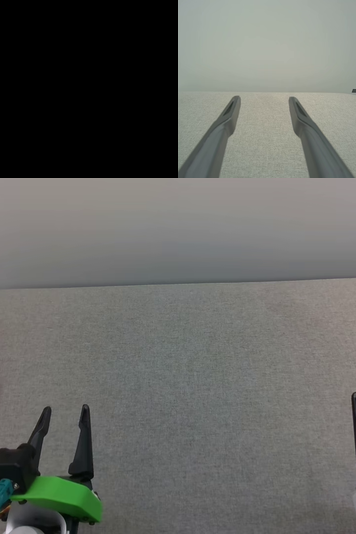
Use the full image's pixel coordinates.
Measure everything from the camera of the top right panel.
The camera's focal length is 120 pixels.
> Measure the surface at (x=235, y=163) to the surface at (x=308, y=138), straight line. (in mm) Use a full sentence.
A string stretched from the surface at (x=235, y=163) to the surface at (x=308, y=138) would measure 203 mm.
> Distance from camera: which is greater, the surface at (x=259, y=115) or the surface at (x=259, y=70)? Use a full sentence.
Of the surface at (x=259, y=115) and the surface at (x=259, y=70), the one sitting further away is the surface at (x=259, y=70).
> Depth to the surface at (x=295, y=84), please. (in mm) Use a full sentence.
The estimated depth of the surface at (x=295, y=84) from the camera is 659 mm.
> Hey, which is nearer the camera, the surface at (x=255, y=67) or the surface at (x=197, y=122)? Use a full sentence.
Comparing how far the surface at (x=255, y=67) and the surface at (x=197, y=122) are from the camera, the nearer is the surface at (x=197, y=122).
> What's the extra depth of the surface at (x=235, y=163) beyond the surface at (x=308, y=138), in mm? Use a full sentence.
Compared with the surface at (x=308, y=138), the surface at (x=235, y=163) is farther from the lens by 149 mm.
